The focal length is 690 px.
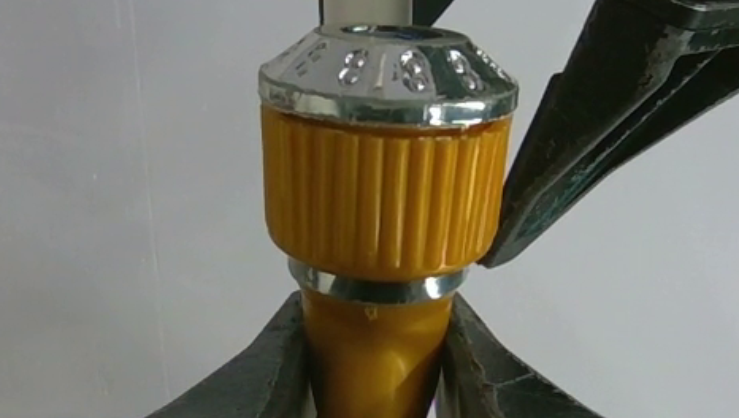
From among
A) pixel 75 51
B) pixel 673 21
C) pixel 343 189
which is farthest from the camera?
pixel 75 51

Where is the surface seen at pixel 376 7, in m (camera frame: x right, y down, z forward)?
(0.002, -0.049, 0.167)

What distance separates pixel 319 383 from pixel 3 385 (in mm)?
534

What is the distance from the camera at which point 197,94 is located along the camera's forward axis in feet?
1.787

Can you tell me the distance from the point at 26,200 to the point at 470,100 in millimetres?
524

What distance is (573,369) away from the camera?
60.5 centimetres

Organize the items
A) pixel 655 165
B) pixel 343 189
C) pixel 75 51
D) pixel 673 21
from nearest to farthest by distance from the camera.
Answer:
pixel 343 189 → pixel 673 21 → pixel 75 51 → pixel 655 165

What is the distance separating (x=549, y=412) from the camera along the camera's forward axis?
8.0 centimetres

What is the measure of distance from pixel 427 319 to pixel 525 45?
0.505m

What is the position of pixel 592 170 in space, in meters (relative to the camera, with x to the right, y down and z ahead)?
(0.058, -0.010, 0.178)

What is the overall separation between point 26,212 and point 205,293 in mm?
151

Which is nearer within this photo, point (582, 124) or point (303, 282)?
point (303, 282)

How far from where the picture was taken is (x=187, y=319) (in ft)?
1.843

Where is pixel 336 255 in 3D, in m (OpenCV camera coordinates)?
(-0.005, 0.007, 0.101)

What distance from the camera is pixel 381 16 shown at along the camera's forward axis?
0.552 ft

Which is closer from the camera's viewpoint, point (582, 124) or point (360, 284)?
point (360, 284)

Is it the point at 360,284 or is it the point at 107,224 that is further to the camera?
the point at 107,224

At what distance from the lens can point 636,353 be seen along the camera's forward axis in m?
0.610

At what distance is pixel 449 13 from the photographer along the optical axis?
0.566m

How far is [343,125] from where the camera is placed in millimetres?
95

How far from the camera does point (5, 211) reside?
0.538 m

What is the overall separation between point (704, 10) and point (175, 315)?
1.622ft

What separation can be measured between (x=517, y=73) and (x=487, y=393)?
1.713 ft
